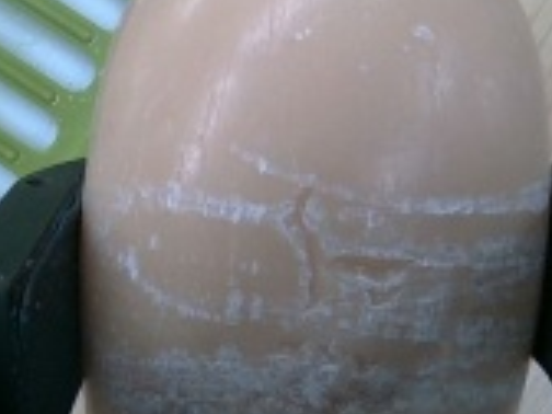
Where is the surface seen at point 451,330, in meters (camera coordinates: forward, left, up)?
(0.072, -0.017, -0.012)

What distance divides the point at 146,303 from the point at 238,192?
0.015 m

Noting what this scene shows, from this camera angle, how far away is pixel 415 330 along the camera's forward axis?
7.0 centimetres

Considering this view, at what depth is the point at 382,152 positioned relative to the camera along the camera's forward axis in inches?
2.61

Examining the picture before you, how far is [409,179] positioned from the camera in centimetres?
6.7

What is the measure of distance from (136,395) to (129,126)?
0.027m

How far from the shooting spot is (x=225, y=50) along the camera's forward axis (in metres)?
0.066

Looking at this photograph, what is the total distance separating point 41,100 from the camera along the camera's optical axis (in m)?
0.174

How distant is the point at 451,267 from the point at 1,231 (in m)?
0.046

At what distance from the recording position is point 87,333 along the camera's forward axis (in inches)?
3.03

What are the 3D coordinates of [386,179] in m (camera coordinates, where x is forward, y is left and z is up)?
(0.067, -0.010, 0.003)

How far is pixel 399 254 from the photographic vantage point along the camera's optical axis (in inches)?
2.68

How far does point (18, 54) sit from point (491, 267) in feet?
0.453

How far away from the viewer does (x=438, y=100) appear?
6.8cm

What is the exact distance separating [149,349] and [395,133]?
0.105 ft

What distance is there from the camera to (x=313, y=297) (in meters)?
0.067

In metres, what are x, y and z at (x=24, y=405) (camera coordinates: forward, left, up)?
(0.067, 0.024, -0.019)
